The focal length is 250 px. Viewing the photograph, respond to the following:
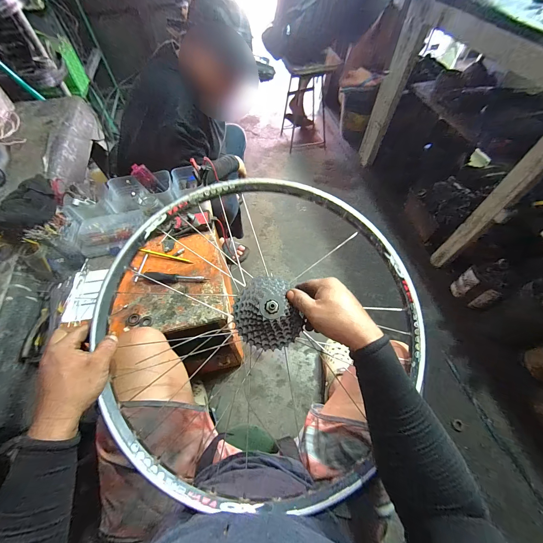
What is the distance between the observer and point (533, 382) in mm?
855

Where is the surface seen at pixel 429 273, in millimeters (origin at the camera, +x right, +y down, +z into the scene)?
(734, 10, 1173)

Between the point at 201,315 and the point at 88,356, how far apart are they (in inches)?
10.21

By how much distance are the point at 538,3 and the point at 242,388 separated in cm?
150.4

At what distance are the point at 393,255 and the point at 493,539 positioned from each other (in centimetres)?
39.6

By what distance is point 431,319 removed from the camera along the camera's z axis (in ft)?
3.68

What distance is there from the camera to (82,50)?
1.66m

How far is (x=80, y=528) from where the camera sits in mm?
456

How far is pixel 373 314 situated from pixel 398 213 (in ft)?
1.85

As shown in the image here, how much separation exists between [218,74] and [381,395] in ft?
3.00

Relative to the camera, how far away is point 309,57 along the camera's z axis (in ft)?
4.29

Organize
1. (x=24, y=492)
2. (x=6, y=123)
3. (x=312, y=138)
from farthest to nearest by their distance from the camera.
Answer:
1. (x=312, y=138)
2. (x=6, y=123)
3. (x=24, y=492)

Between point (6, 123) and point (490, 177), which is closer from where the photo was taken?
point (6, 123)

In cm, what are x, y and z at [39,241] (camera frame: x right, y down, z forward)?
(-55.3, -7.2, 60.1)

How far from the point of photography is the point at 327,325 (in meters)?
0.35

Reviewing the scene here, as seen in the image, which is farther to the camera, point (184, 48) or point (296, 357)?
point (296, 357)

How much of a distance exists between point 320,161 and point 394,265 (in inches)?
57.96

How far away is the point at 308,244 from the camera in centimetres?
131.5

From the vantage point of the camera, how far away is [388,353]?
1.149 feet

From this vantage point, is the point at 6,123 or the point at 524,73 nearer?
the point at 524,73

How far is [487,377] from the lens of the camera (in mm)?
1004

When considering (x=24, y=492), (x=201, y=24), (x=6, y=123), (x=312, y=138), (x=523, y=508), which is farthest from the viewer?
(x=312, y=138)

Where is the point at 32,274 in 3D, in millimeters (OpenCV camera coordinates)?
(-588, 7, 621)
